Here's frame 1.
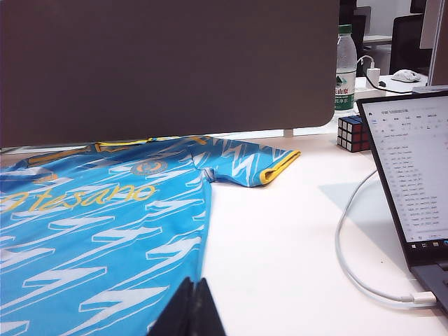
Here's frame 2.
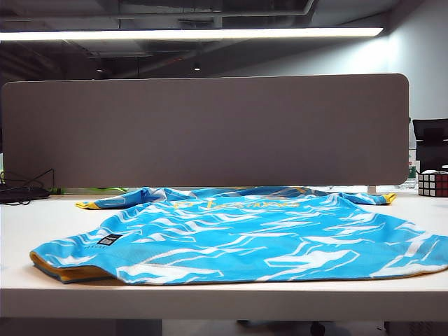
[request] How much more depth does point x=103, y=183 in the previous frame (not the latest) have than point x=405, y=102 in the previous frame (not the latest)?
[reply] 199 mm
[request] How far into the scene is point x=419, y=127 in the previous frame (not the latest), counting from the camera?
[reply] 385 mm
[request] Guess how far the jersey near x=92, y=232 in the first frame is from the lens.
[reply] 451 mm
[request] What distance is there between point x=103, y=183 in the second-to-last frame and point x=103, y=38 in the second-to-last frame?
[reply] 305 mm
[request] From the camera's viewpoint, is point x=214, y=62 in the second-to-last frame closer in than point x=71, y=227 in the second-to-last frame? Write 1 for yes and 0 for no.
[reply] 0
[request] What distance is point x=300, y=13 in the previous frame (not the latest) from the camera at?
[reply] 636 mm
